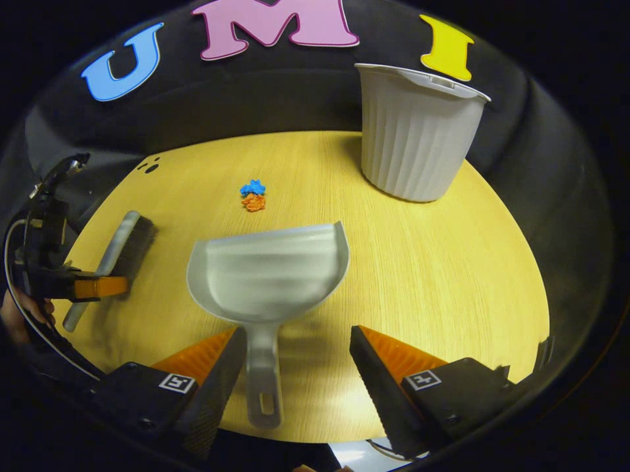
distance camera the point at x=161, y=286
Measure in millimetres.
Estimated at 247 millimetres.
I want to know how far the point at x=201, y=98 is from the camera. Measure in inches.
Estimated at 14.9 inches.
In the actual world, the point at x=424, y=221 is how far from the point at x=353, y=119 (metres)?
Around 0.383 metres, point to point.
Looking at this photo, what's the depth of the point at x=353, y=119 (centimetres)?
The camera is 49.0 centimetres from the point at x=353, y=119.
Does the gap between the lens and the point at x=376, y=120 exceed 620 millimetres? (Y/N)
N
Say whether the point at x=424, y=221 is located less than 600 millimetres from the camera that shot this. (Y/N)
Y
